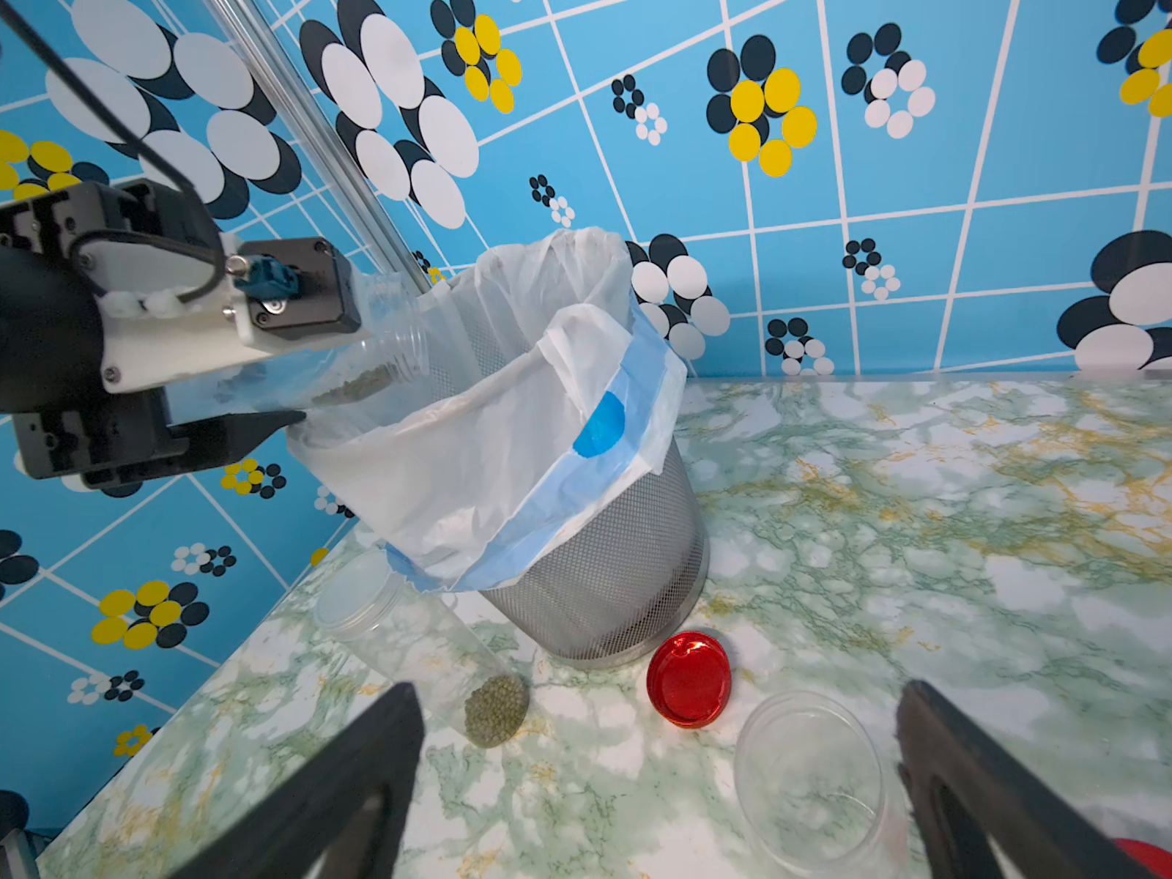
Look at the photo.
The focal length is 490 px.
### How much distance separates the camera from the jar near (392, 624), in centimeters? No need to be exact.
31

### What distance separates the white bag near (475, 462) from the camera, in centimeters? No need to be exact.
25

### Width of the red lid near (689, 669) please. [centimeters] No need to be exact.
6

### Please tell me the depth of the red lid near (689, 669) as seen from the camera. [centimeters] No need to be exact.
38

